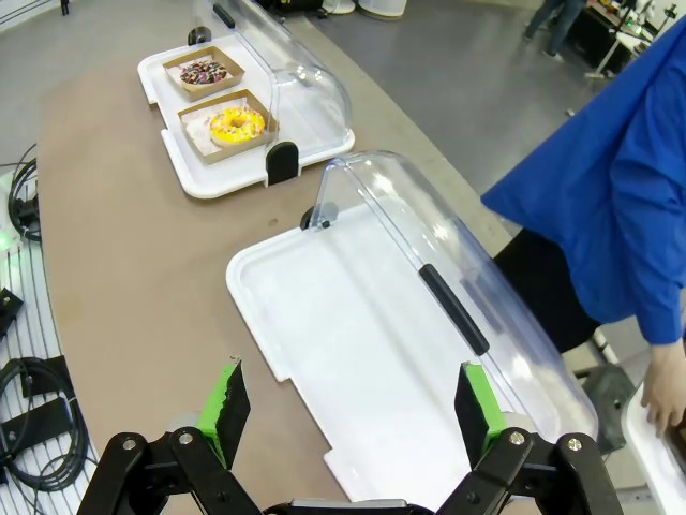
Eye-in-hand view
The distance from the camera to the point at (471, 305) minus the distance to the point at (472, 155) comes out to -66.6 in.
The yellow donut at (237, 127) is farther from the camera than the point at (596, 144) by 8.9 in.
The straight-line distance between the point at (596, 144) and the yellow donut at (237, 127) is 21.8 in.
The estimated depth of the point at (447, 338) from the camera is 20.7 in.
